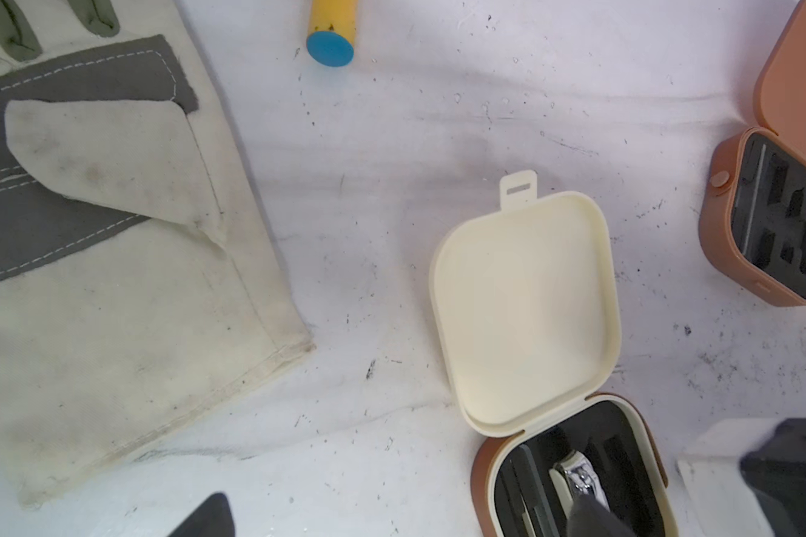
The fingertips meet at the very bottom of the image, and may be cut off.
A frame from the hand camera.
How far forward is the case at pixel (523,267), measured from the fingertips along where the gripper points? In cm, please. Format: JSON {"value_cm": 13.8}
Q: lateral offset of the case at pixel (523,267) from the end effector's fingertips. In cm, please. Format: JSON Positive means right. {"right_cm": 6.2}
